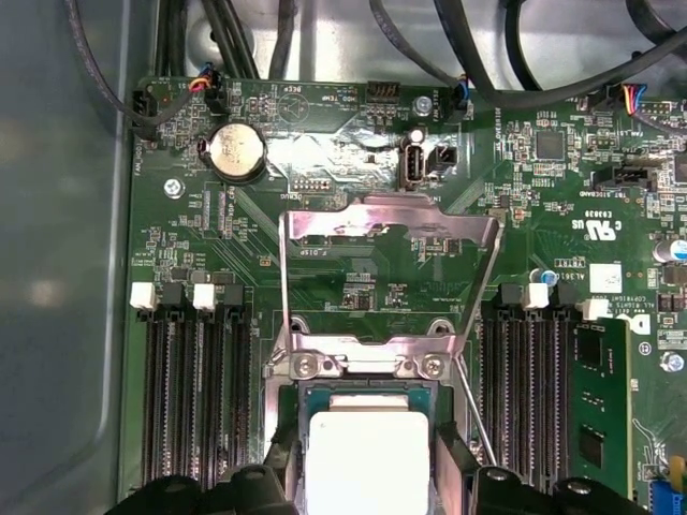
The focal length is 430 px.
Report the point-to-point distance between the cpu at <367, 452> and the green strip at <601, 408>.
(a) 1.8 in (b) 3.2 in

(b)

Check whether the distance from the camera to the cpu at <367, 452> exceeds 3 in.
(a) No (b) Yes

(b)

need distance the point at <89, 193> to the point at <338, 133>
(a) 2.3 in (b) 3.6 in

(b)

